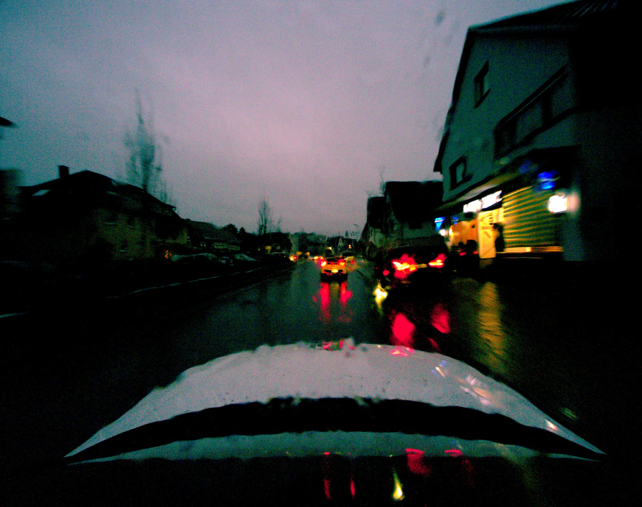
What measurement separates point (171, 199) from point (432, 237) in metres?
24.0

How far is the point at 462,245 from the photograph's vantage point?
40.4ft

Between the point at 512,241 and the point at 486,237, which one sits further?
the point at 486,237

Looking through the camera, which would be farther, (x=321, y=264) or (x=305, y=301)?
(x=321, y=264)

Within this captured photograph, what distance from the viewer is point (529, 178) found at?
7.64 m

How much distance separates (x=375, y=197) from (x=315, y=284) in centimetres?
612

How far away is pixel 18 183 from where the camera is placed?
17.6 ft

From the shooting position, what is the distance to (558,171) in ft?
20.8

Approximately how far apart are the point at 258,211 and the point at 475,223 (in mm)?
16722

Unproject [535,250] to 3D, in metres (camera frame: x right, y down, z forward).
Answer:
(6.49, -0.04, 7.43)

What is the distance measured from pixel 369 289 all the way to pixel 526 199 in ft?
20.3

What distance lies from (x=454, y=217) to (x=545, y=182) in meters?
7.10

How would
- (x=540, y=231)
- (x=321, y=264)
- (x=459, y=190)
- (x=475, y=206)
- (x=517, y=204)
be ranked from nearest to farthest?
(x=540, y=231) < (x=517, y=204) < (x=475, y=206) < (x=459, y=190) < (x=321, y=264)

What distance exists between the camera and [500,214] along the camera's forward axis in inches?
363

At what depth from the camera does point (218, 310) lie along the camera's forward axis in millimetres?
6928

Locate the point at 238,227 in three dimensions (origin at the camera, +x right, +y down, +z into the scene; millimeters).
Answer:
(-19348, -5287, 53284)

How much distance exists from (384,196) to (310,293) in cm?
736

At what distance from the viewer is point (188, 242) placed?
4197 cm

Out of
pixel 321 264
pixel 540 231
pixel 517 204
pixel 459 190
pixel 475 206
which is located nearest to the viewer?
pixel 540 231

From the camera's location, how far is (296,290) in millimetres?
10294

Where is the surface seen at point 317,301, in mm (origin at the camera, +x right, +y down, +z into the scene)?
(-248, 1578, 7797)

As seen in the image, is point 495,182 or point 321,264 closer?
point 495,182

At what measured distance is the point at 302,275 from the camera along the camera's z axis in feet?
58.4
